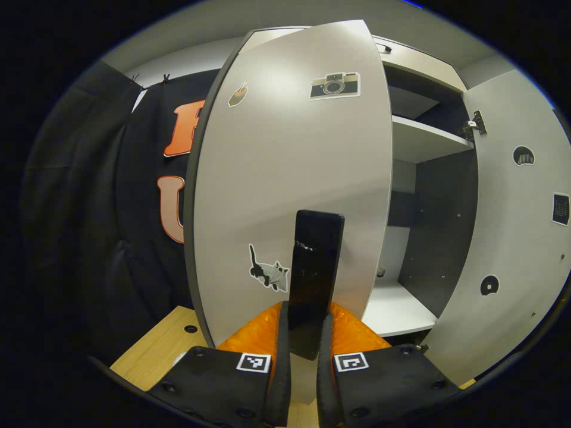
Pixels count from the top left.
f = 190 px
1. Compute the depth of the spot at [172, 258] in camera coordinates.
approximately 0.695 meters
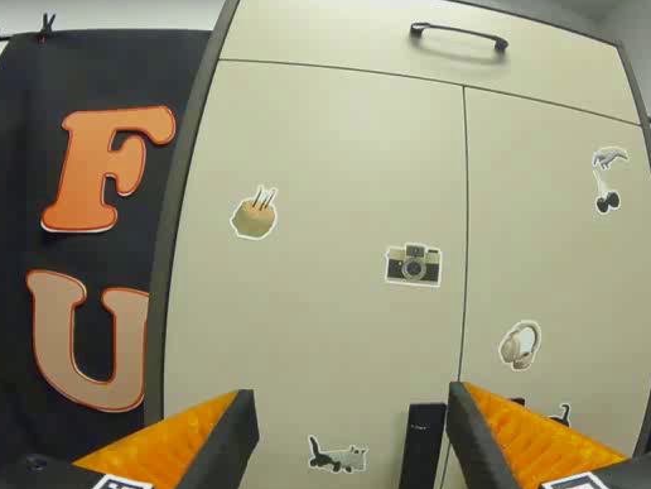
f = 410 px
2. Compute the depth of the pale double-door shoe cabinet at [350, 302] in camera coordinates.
approximately 0.337 meters
